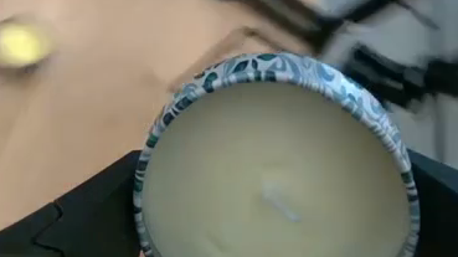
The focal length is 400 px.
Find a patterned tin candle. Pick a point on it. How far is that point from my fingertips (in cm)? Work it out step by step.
Where the fingertips would meet: at (262, 162), depth: about 11.0 cm
Patterned tin candle: at (273, 150), depth: about 8.6 cm
Forward = object depth - fingertip depth = 8.6 - 11.0 = -2.4 cm
Right of the fingertips: about 0.0 cm
Down from the fingertips: about -0.6 cm
Total distance = sqrt(forward^2 + right^2 + down^2) = sqrt((-2.4)^2 + 0.0^2 + (-0.6)^2) = 2.5 cm
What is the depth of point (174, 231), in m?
0.09
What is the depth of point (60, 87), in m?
0.48
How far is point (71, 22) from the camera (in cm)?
51.2
